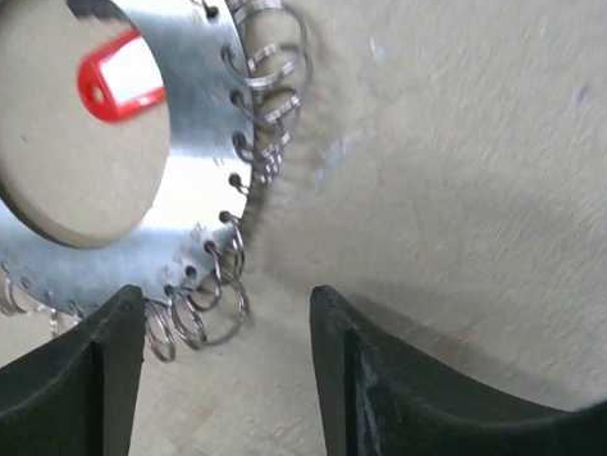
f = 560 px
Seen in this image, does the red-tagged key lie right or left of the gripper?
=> Left.
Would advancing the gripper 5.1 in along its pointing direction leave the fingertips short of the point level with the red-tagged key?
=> No.
